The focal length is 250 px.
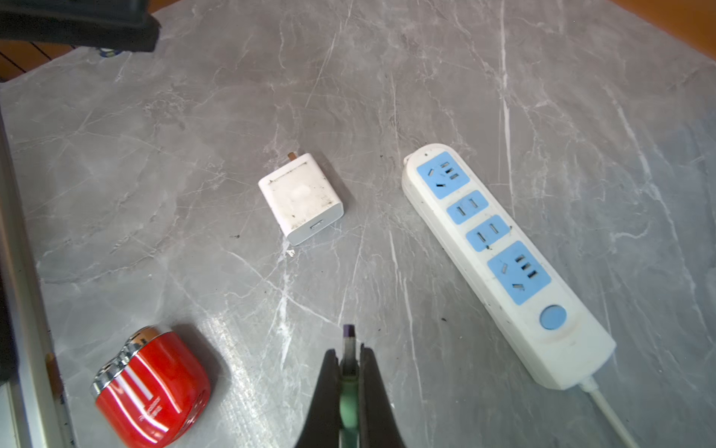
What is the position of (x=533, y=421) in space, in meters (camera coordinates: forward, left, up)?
(0.184, -0.123, -0.129)

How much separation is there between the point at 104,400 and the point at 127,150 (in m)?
0.224

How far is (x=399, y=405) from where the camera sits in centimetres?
18.8

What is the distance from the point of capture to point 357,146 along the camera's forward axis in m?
0.263

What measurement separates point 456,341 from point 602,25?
408mm

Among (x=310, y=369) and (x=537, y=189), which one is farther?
(x=537, y=189)

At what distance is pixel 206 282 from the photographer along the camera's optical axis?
218 millimetres

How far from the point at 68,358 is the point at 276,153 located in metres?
0.234

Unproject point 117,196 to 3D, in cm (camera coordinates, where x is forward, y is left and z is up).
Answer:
(24.6, 24.1, 2.6)

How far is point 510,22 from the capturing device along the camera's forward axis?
0.324m

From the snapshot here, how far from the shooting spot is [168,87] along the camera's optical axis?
294 mm

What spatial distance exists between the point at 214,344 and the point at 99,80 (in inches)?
13.48

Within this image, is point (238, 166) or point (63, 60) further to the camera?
point (63, 60)

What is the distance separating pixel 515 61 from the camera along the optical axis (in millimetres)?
301

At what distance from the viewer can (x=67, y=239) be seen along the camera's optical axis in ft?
0.760

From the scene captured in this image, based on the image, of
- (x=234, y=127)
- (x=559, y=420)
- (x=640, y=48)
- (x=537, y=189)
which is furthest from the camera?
(x=640, y=48)

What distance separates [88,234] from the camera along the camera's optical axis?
0.766 ft
